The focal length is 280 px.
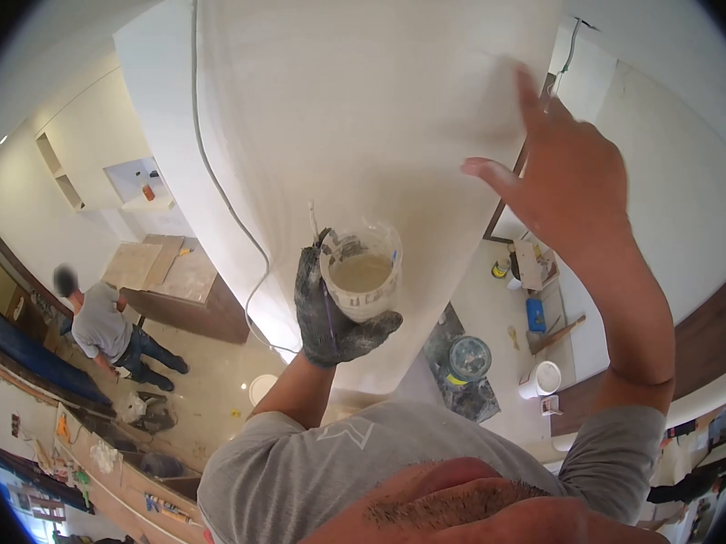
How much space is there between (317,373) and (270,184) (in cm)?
26.4

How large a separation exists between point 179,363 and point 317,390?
2399 mm

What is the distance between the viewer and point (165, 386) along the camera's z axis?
201.7cm

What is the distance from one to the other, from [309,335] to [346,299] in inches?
3.07

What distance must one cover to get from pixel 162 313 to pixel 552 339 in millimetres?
3490

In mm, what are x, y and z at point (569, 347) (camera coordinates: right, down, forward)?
(1688, 621, 1755)

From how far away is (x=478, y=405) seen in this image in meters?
1.640

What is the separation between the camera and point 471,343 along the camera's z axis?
164.4 centimetres

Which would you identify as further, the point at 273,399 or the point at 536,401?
the point at 536,401

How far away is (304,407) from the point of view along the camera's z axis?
379 mm

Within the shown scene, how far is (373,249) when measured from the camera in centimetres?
32.0

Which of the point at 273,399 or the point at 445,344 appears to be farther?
the point at 445,344

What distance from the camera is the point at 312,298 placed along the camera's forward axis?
27.6 centimetres

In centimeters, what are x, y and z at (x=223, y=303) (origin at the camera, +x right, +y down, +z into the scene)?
(-99.2, 21.9, 179.1)

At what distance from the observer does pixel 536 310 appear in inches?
91.98

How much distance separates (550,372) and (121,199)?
3309mm

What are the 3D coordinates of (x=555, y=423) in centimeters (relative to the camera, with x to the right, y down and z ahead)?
(163.8, 129.8, 169.3)

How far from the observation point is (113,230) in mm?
1819

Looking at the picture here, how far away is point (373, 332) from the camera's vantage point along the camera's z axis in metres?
0.285

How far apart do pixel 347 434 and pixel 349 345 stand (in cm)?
10.5
